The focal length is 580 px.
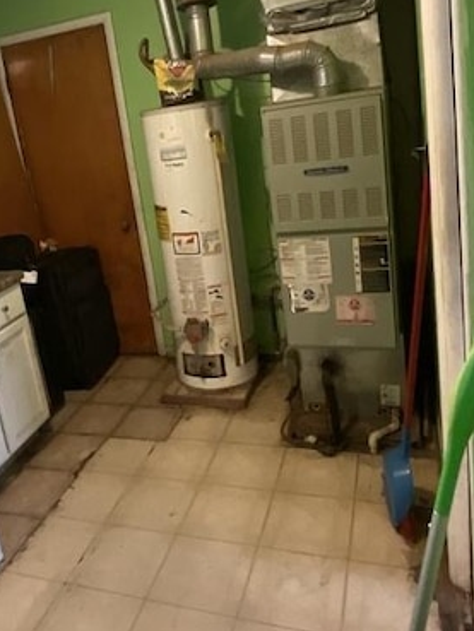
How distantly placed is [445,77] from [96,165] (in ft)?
7.30

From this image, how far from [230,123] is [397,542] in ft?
6.53

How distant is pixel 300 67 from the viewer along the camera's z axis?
2389mm

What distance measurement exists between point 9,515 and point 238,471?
0.97 meters

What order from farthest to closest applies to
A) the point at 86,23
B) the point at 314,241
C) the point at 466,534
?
the point at 86,23 > the point at 314,241 > the point at 466,534

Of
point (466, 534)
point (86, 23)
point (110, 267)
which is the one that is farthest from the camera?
point (110, 267)

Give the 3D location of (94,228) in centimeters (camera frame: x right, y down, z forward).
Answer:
(-90, -56, 349)

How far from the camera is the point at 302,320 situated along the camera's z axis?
2549mm

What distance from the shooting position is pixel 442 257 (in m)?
1.68

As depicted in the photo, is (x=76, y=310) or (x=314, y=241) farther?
(x=76, y=310)

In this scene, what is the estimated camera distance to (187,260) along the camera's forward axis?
2.87 m

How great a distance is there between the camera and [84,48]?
307 cm

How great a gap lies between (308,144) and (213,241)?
29.2 inches

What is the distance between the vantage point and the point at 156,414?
9.90 ft

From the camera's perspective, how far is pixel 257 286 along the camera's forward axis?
3.31 meters

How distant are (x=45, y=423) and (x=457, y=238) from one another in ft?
7.17

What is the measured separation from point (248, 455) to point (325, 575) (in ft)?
2.26

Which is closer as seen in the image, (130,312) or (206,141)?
(206,141)

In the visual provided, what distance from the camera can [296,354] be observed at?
2700 mm

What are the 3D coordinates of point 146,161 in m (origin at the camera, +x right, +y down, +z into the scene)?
(-0.54, -0.92, 3.27)

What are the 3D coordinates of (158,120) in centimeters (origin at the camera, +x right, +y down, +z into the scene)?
(-38, -93, 263)

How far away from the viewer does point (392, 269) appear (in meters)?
2.39

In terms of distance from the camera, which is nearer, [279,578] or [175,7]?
[279,578]
